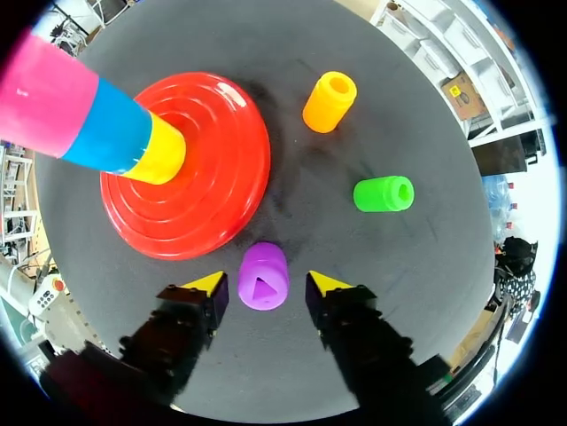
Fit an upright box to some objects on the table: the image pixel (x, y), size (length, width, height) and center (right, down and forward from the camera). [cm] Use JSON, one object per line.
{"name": "orange plastic cylinder", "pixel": [335, 92], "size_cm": [3.3, 2.8, 5.1], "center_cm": [3.3, -8.1, 12.3]}
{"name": "green plastic cylinder", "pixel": [392, 193], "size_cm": [2.7, 2.4, 5.1], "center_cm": [7.2, -1.2, 12.8]}
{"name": "purple plastic cylinder", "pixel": [263, 278], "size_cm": [3.8, 2.9, 4.9], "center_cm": [-1.3, 4.0, 12.6]}

